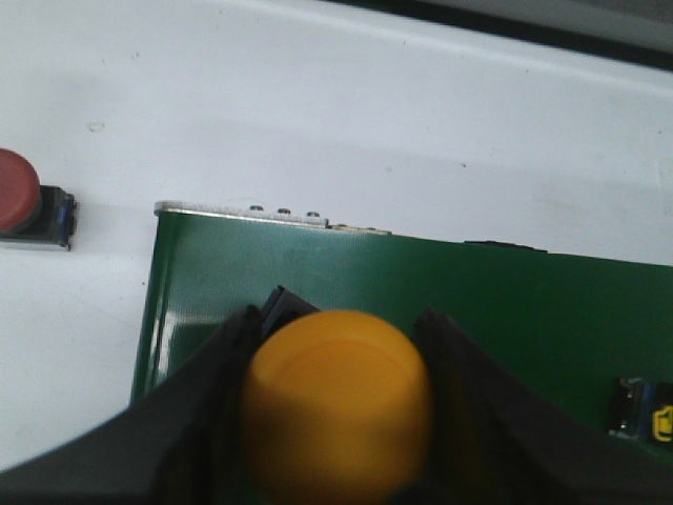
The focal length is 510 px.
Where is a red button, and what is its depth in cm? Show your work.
Location: (19, 183)
Edges: (19, 156), (19, 225)
Span in pixels = 225 - 156 = 69 px
Actual span ≈ 3.0 cm
Distance = focal length × actual span / span in pixels = 510 × 3.0 / 69 = 22.2 cm
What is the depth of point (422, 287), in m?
0.255
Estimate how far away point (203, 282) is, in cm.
23.3
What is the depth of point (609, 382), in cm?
26.7
